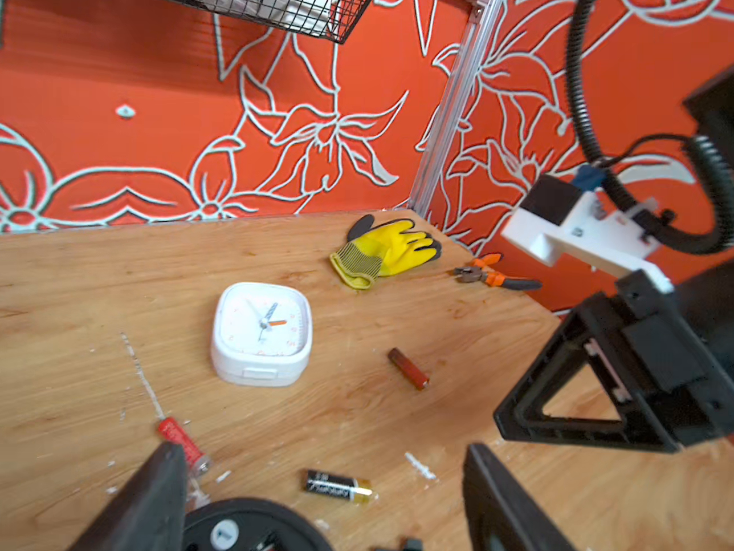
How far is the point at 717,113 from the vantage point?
0.173m

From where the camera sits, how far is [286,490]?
0.288 metres

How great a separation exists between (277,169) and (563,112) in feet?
1.556

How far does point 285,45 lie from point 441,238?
41.6 centimetres

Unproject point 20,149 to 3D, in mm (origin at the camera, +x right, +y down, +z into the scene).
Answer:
(-401, -136, 398)

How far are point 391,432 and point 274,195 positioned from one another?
43.1 centimetres

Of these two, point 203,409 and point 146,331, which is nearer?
point 203,409

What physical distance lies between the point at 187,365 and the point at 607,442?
0.314m

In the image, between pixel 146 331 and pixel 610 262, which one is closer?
pixel 610 262

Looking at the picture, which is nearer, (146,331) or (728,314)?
(728,314)

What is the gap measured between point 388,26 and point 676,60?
398mm

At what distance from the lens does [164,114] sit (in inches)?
18.66

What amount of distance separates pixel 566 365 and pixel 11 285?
48.0 cm

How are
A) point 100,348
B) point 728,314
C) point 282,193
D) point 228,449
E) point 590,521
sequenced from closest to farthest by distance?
point 728,314 < point 228,449 < point 100,348 < point 590,521 < point 282,193

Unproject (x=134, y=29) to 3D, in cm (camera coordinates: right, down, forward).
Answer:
(-27.3, -27.0, 40.6)

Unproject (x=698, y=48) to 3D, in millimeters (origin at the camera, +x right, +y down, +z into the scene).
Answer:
(418, -272, 507)

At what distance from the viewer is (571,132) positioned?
0.632 m

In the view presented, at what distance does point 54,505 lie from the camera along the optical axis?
0.233m

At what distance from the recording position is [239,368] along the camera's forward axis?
32.7 centimetres

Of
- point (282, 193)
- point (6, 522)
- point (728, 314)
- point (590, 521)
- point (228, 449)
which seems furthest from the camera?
point (282, 193)

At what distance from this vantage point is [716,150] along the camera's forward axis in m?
0.180

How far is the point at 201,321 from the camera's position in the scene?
0.392m

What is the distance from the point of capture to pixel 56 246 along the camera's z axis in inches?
16.22
